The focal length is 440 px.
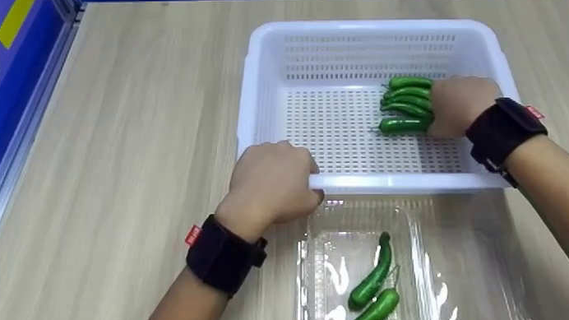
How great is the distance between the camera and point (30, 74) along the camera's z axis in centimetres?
78.3

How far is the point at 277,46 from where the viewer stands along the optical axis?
2.054ft

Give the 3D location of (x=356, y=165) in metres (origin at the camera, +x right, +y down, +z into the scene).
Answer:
(0.103, 0.008, 0.614)

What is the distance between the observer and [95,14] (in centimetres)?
80.8

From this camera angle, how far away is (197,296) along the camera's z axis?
0.42 metres

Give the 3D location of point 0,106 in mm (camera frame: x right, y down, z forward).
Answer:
(-455, -88, 709)

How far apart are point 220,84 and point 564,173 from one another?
0.50 metres

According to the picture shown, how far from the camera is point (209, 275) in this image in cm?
41.9

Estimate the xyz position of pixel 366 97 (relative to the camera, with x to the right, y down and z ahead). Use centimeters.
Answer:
(12.8, -9.7, 67.0)

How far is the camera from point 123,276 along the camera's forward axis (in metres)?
0.56

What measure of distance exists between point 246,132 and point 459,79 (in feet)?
0.90

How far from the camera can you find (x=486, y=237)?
55.5 cm

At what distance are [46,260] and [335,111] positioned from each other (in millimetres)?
442

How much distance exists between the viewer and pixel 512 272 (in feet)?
1.74

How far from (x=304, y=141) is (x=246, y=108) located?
124 mm

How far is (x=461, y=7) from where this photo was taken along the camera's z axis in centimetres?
78.2
